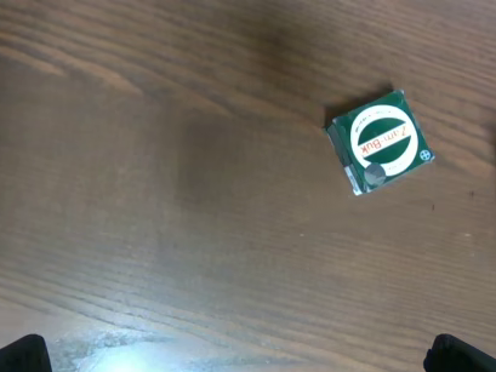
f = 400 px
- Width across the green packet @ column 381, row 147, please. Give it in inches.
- approx. 2.5 in
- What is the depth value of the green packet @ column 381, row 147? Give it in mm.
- approx. 305 mm
